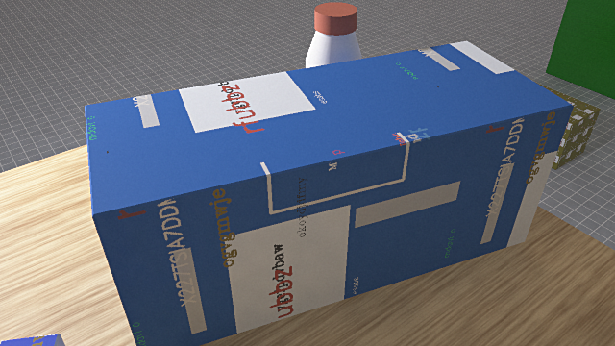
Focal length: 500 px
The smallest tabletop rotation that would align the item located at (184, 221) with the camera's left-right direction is 21 deg.
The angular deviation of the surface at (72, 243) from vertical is 90 deg.
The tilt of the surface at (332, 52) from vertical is 19 deg.
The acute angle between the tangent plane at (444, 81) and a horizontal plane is 0 deg.
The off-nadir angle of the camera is 53 deg.
